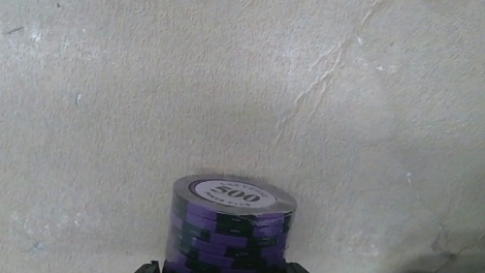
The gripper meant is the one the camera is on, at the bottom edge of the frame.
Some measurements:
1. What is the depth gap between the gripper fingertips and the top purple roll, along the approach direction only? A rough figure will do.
~0.01 meters
